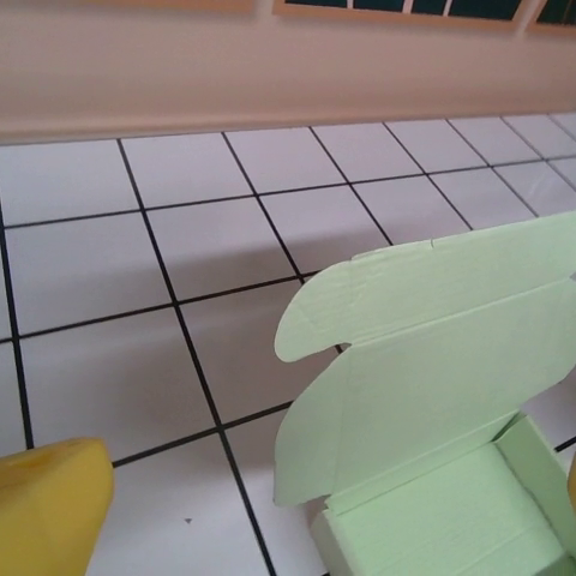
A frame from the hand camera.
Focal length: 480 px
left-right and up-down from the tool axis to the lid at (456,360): 59 mm right / 63 mm down
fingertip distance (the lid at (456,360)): 153 mm
